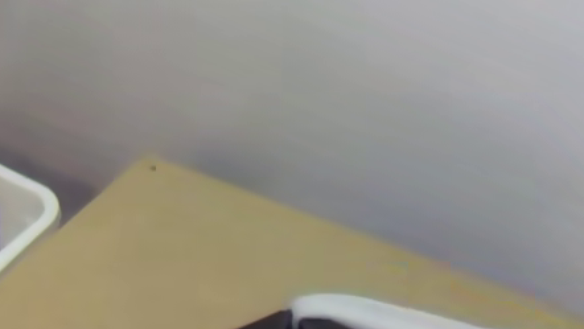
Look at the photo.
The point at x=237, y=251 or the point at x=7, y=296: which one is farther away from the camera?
the point at x=237, y=251
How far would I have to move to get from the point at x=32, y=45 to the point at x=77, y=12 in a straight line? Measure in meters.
about 0.103 meters
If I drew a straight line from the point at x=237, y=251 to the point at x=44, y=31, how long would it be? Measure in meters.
about 0.440 meters
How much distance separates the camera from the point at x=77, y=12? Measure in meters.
about 0.557 meters
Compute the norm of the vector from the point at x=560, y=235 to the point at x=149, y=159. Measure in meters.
about 0.557 meters
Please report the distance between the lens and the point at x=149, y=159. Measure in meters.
about 0.544 meters
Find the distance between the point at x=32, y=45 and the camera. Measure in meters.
about 0.590 meters
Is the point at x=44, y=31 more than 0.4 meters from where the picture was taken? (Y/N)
Y
